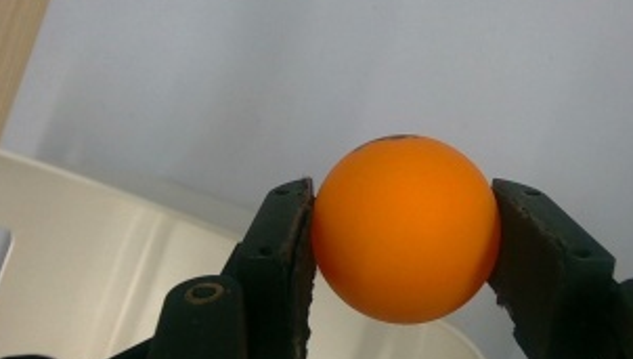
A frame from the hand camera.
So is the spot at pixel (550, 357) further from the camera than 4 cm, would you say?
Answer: yes
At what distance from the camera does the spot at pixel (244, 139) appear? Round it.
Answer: 34 cm
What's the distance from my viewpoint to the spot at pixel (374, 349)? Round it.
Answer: 31 cm
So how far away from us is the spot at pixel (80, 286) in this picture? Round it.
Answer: 33 cm
